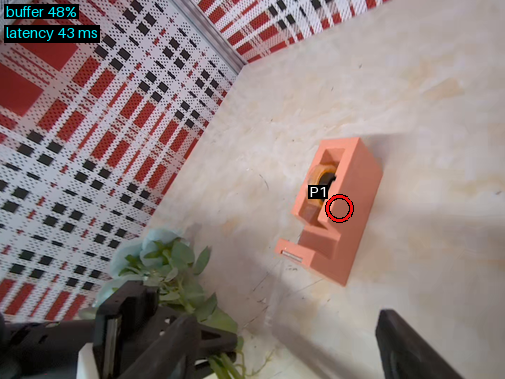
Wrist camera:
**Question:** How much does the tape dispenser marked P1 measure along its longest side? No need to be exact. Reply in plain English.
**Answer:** At its longest, the tape dispenser marked P1 measures roughly 115 mm.

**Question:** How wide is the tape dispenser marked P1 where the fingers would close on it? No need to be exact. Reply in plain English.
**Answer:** From the image, the width of the tape dispenser marked P1 is estimated at 70 mm.

